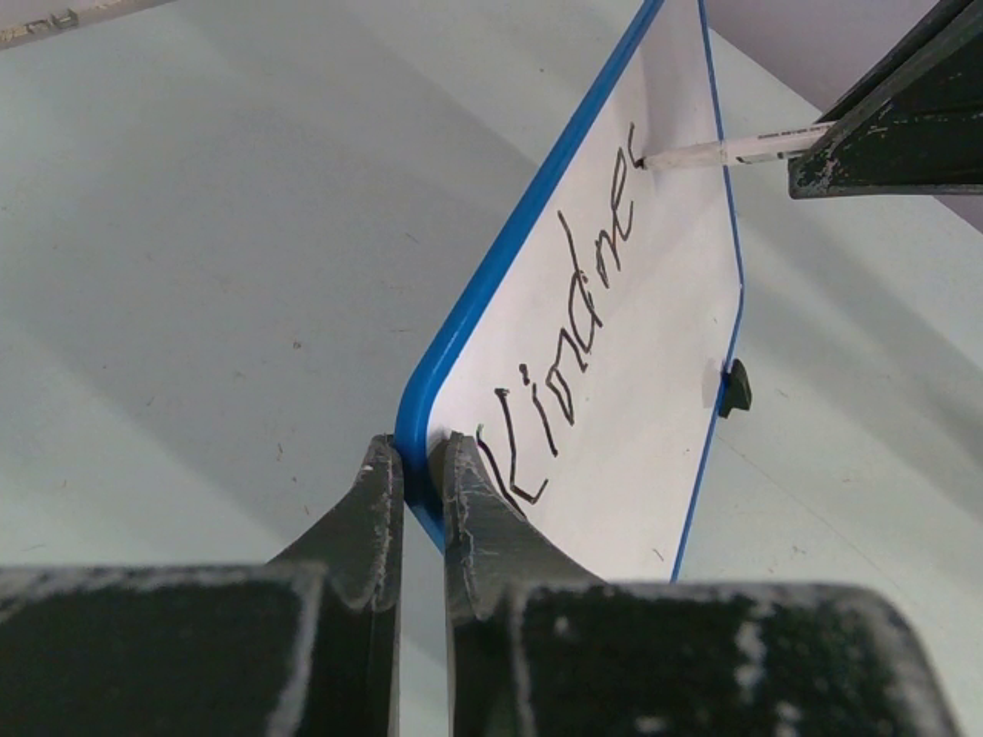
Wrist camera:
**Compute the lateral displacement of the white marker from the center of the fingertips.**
right by 12.0 cm

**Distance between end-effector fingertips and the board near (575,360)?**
7.4 cm

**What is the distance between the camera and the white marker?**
23.3 cm

